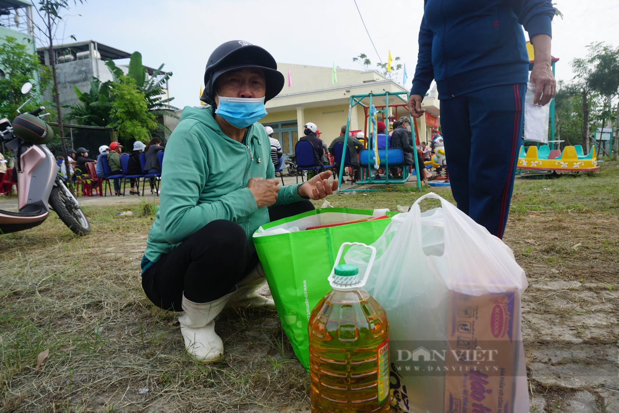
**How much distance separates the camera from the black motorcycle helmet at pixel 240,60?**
1.50 meters.

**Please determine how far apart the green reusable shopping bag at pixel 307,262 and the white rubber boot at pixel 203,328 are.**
0.46 meters.

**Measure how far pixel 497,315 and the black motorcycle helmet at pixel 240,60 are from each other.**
1.09 meters.

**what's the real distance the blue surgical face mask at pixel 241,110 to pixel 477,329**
0.97 meters.

